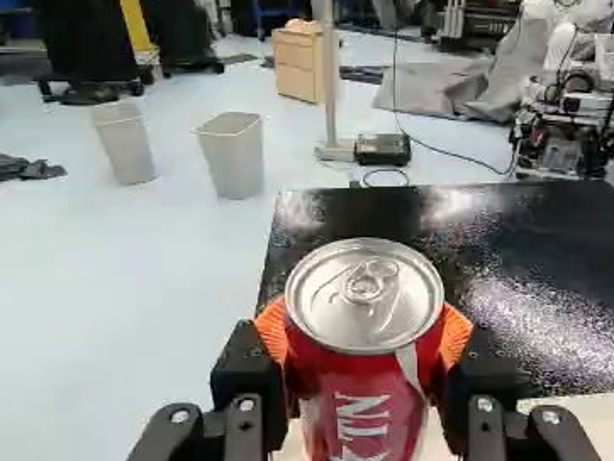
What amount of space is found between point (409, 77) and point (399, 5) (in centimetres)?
438.8

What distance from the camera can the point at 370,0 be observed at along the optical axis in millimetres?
7024

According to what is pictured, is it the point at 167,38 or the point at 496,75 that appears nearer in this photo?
the point at 496,75

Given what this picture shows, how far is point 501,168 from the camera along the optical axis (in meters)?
2.338

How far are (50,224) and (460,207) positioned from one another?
7.110 feet

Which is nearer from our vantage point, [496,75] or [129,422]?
[129,422]

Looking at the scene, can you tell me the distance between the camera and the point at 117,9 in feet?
12.321

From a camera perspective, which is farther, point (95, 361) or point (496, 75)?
point (496, 75)

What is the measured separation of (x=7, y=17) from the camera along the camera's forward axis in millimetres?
4871

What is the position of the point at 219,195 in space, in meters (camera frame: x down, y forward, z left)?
(-0.184, 2.286, 0.461)

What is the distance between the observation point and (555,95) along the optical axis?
78.60 inches

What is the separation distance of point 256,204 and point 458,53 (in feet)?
13.990

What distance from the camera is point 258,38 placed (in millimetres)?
6470

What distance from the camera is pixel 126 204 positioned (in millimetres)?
2263

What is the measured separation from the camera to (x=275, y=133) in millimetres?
3082

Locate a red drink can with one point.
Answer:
(357, 400)

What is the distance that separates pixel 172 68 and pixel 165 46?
9.77 inches

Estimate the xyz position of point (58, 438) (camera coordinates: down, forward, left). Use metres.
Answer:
(0.555, 1.165, 0.654)
